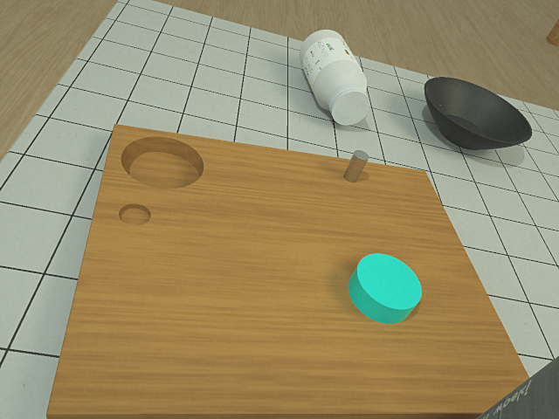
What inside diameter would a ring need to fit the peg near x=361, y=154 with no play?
approx. 1.0 centimetres
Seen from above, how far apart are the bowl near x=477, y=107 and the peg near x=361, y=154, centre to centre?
approx. 16.9 centimetres
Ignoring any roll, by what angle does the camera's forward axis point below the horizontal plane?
approx. 41°
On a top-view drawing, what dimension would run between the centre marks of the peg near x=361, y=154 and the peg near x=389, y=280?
approx. 9.3 centimetres
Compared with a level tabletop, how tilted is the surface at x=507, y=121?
approx. 48°
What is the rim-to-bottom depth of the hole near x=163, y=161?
approx. 1.2 centimetres
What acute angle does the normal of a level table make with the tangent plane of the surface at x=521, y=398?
approx. 0°
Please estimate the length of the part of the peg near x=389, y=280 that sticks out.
approx. 1.3 centimetres
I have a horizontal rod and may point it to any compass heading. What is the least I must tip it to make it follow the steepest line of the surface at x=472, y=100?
approx. 47°
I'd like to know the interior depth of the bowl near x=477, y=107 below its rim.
approx. 2.4 centimetres
